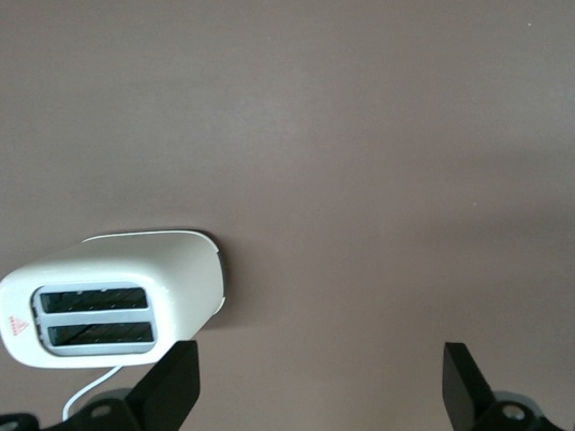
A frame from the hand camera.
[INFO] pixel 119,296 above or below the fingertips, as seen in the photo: above
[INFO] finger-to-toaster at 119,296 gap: 446 mm
